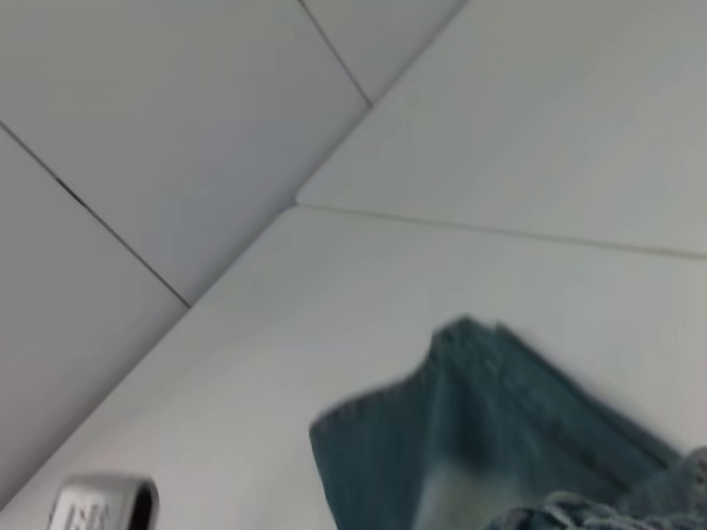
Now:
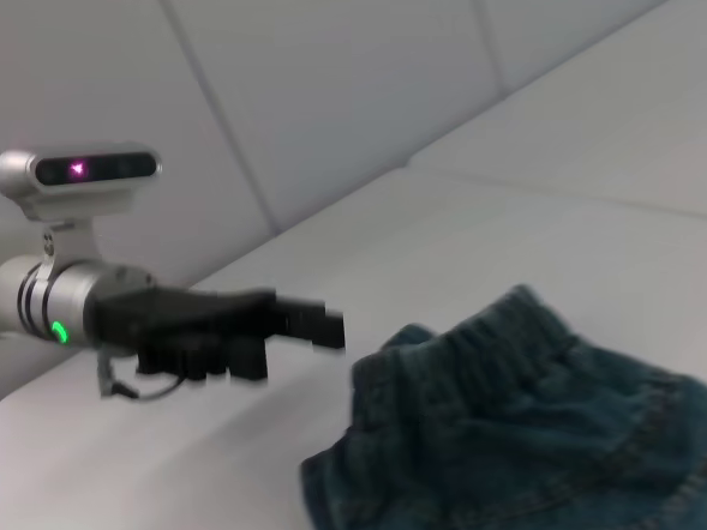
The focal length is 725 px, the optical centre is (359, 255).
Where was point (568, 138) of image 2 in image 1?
[442, 155]
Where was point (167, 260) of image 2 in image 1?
[81, 372]
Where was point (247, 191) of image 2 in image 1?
[143, 278]
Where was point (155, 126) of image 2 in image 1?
[27, 247]
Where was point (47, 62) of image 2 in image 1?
out of view
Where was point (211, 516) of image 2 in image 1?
out of view
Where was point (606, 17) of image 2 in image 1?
out of view
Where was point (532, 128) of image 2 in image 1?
[405, 145]
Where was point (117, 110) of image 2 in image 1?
out of view
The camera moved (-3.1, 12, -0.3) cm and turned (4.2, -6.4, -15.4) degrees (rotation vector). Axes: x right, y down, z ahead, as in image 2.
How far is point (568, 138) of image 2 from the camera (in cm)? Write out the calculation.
Match in image 1: (442, 155)
Lens distortion: small
With the camera's turn undone = (442, 155) rotated by (-4.2, 6.4, 15.4) degrees = (541, 243)
Parallax in y = 243 - 138 = 105 px
Pixels from centre = 243 - 255 = -12 px
Depth = (focal length * move down - pixels from centre * move ahead) / parallax = (725 * 12 - (-12) * (-0.3)) / 105 = (8700 - 3.6) / 105 = 8696.4 / 105 = 82.8 cm
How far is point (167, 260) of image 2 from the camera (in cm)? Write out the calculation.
Match in image 1: (81, 372)
Lens distortion: small
With the camera's turn undone = (81, 372) rotated by (-4.2, 6.4, 15.4) degrees = (140, 355)
Parallax in y = 355 - 260 = 95 px
Pixels from centre = 355 - 255 = 100 px
Depth = (focal length * move down - pixels from centre * move ahead) / parallax = (725 * 12 - 100 * (-0.3)) / 95 = (8700 - (-30)) / 95 = 8730 / 95 = 91.9 cm
